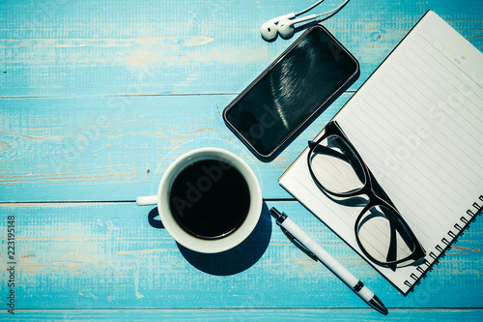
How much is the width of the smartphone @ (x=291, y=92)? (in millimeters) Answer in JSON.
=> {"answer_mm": 64}
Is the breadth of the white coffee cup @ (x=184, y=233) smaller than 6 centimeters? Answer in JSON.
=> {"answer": false}
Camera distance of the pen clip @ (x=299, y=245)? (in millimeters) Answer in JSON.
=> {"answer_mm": 478}
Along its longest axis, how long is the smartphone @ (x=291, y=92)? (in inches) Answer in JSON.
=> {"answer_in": 5.1}
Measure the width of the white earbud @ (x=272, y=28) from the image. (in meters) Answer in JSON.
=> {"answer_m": 0.015}
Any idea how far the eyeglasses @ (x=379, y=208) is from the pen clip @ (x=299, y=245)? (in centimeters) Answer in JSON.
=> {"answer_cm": 8.1}
